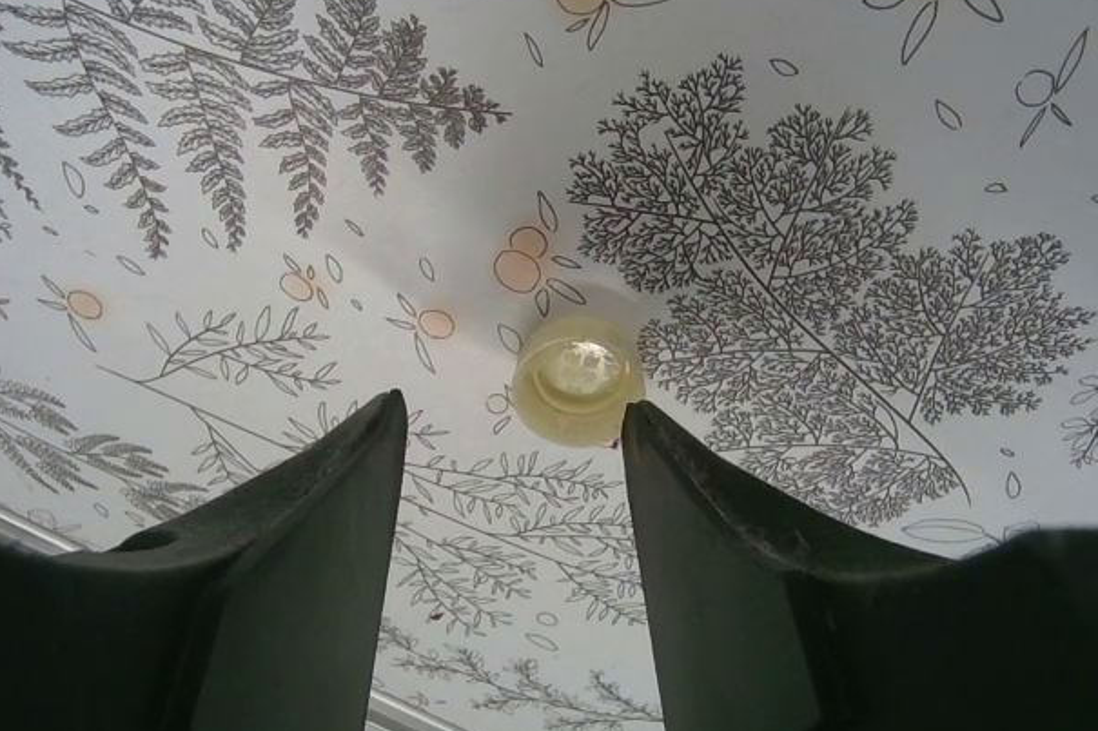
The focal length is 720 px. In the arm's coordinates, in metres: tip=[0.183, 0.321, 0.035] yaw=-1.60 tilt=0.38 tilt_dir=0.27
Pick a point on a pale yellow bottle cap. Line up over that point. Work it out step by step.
Pale yellow bottle cap: at (579, 367)
Spot straight below the gripper: (523, 362)
Gap right in the picture ≈ 0.013 m
Gap up in the picture ≈ -0.002 m
Picture right, in the arm's axes = (cos(yaw), sin(yaw)) = (cos(-1.60), sin(-1.60)) = (-0.029, -1.000)
Picture up, in the arm's axes = (-sin(yaw), cos(yaw)) = (1.000, -0.029)
Move = gap right × picture right + gap up × picture up = 0.013 × (-0.029, -1.000) + (-0.002) × (1.000, -0.029) = (-0.002, -0.013) m
Target = tip + move = (0.183, 0.321) + (-0.002, -0.013) = (0.181, 0.308) m
Length of the move = √((-0.002)² + (-0.013)²) = 0.013 m
Already lined up (within 0.02 m)? 0.013 < 0.02, so yes
